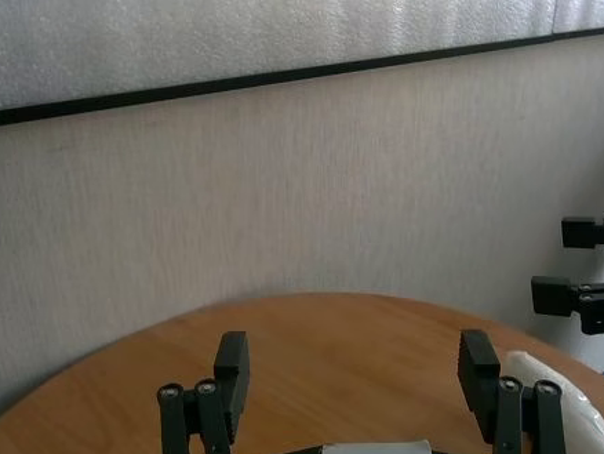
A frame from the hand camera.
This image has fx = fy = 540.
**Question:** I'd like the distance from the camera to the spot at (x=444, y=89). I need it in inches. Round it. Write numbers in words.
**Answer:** twenty-eight inches

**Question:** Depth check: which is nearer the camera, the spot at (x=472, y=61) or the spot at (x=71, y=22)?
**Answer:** the spot at (x=71, y=22)

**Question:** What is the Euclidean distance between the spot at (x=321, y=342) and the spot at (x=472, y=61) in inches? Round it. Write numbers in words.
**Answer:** seventeen inches

